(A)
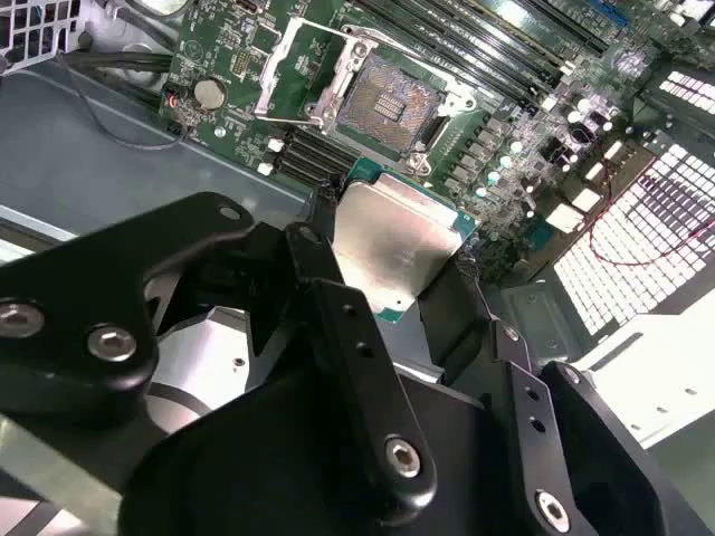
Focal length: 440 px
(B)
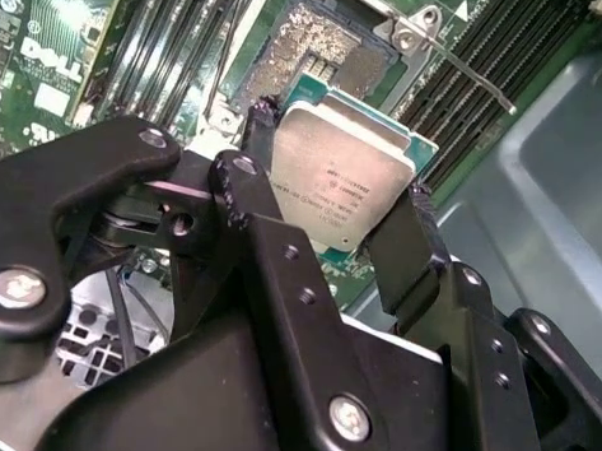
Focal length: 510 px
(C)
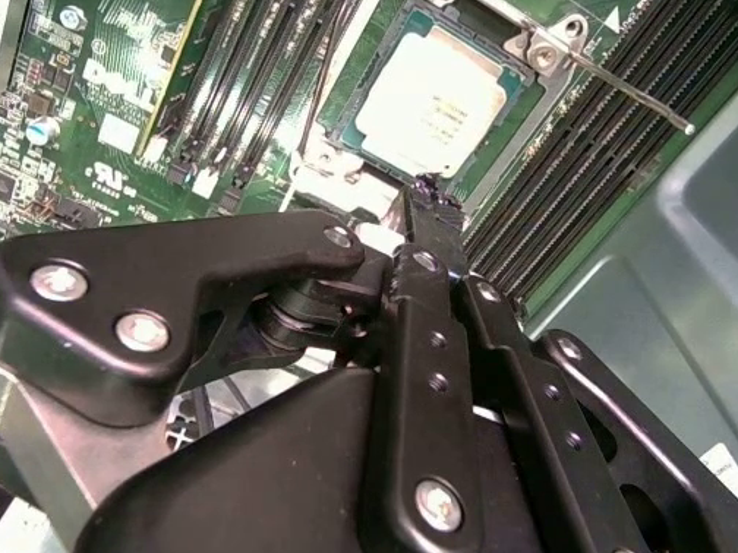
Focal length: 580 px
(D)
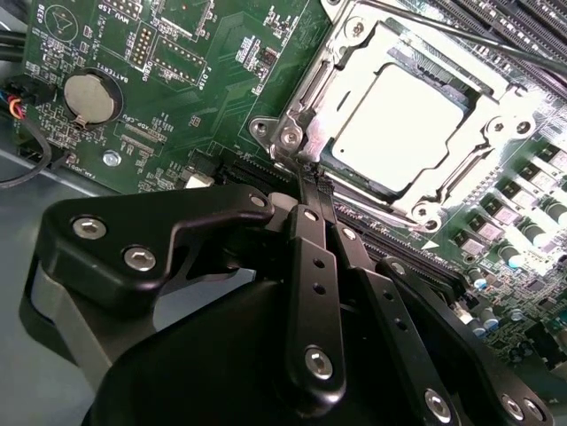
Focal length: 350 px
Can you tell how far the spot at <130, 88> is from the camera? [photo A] It's roughly 318 millimetres from the lens.
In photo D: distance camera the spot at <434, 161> About 147 millimetres from the camera.
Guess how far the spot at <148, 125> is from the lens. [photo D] Its depth is about 151 millimetres.
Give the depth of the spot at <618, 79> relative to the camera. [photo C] Roughly 197 millimetres.
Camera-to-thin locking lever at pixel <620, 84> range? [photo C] Close to 197 millimetres.
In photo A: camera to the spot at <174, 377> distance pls I'd say 384 millimetres.
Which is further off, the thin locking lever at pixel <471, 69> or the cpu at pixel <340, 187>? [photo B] The thin locking lever is farther.
